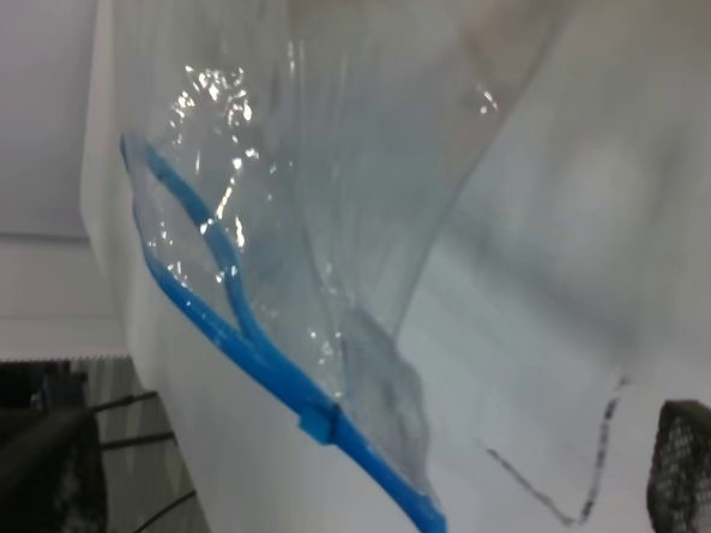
Please report the distance between the lens and the slider at 318,425. I need it in centimeters. A rough figure will do. Reply in plain English. -> I'd estimate 18 cm.
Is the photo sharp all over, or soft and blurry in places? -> Soft and blurry in places
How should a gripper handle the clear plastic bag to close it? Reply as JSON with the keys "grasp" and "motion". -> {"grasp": "pinch the small slider on the zipper while holding the bag steady", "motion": "pull the slider along the zipper toward the end that is still open"}
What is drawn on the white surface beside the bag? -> A dark, angled line
